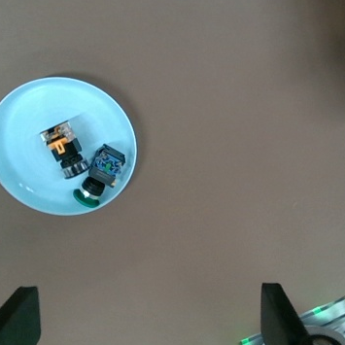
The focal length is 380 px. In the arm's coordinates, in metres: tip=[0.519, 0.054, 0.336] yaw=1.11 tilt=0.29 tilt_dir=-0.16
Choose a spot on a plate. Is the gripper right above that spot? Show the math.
Plate: pixel (16, 177)
Going straight down, the gripper lands at: (143, 104)
Error right in the image ~ -0.170 m
Error up in the image ~ -0.087 m
Image right, in the arm's axes = (cos(yaw), sin(yaw)) = (cos(1.11), sin(1.11)) = (0.445, 0.896)
Image up, in the arm's axes = (-sin(yaw), cos(yaw)) = (-0.896, 0.445)
Move = error right * image right + error up * image up = -0.170 * (0.445, 0.896) + (-0.087) * (-0.896, 0.445) = (0.002, -0.191) m
Goal = tip + move = (0.519, 0.054) + (0.002, -0.191) = (0.521, -0.137) m
Distance to move = sqrt(0.002**2 + (-0.191)**2) = 0.191 m
Lined up (within 0.02 m)? 0.191 >= 0.02, so no
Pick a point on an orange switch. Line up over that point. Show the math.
Orange switch: pixel (61, 147)
Going straight down, the gripper lands at: (143, 104)
Error right in the image ~ -0.099 m
Error up in the image ~ -0.036 m
Image right, in the arm's axes = (cos(yaw), sin(yaw)) = (cos(1.11), sin(1.11)) = (0.445, 0.896)
Image up, in the arm's axes = (-sin(yaw), cos(yaw)) = (-0.896, 0.445)
Move = error right * image right + error up * image up = -0.099 * (0.445, 0.896) + (-0.036) * (-0.896, 0.445) = (-0.012, -0.105) m
Goal = tip + move = (0.519, 0.054) + (-0.012, -0.105) = (0.507, -0.051) m
Distance to move = sqrt((-0.012)**2 + (-0.105)**2) = 0.106 m
Lined up already (within 0.02 m)? 0.106 >= 0.02, so no
